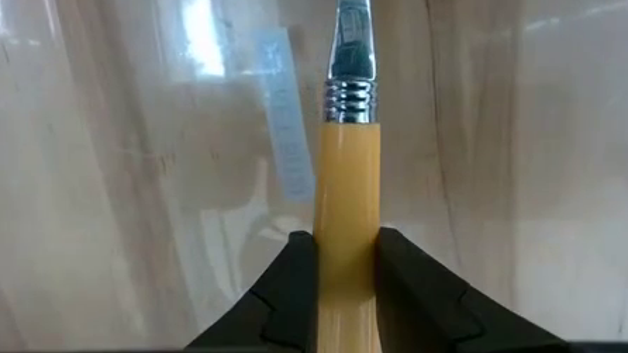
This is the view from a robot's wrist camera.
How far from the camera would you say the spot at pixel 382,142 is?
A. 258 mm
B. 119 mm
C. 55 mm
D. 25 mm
B

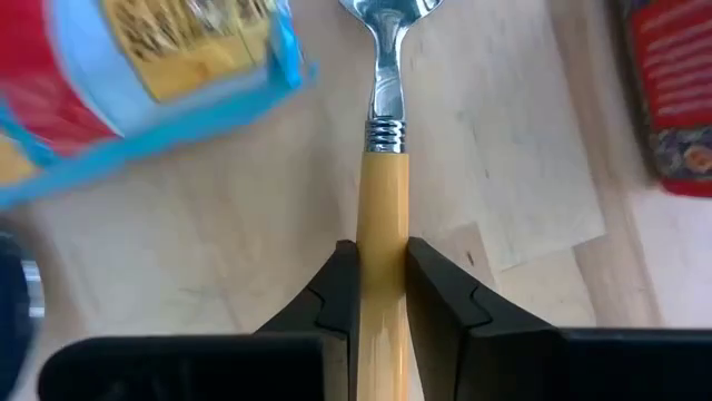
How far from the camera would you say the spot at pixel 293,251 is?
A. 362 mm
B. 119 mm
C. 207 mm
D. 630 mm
B

